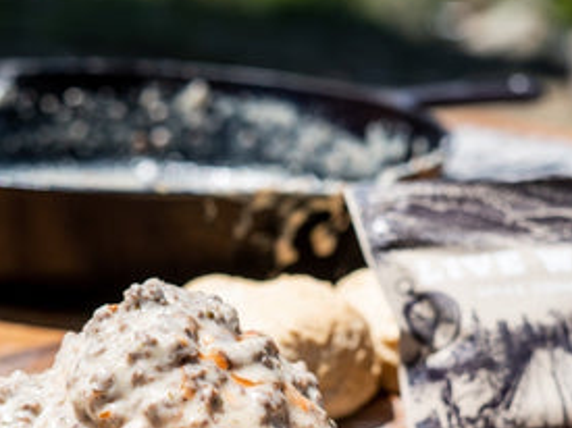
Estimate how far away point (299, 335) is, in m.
0.924
